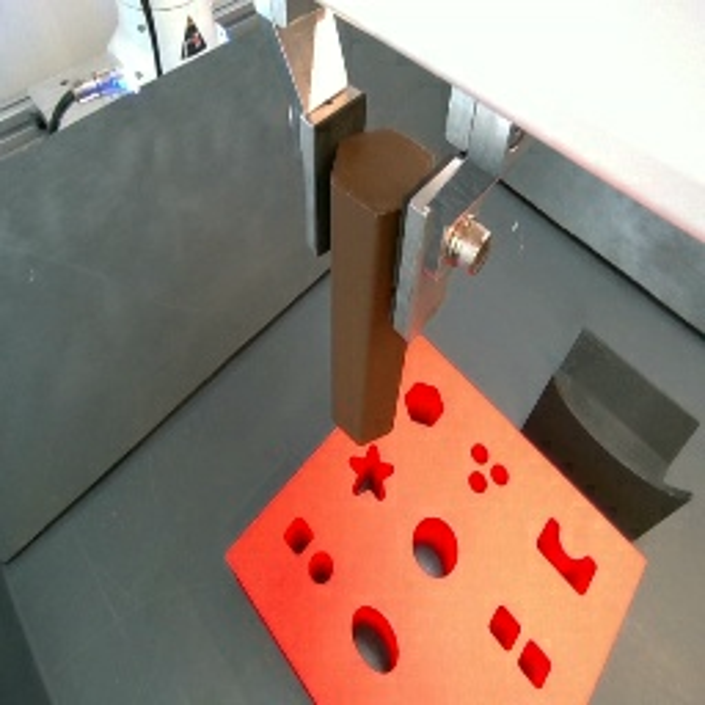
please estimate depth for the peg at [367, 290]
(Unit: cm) 13.8 cm
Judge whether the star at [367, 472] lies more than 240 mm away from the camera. Yes
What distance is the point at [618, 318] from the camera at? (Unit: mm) 500 mm
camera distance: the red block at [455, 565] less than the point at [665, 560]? Yes
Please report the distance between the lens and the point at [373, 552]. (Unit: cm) 32.5 cm
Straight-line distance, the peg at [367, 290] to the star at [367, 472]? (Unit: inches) 10.2 in
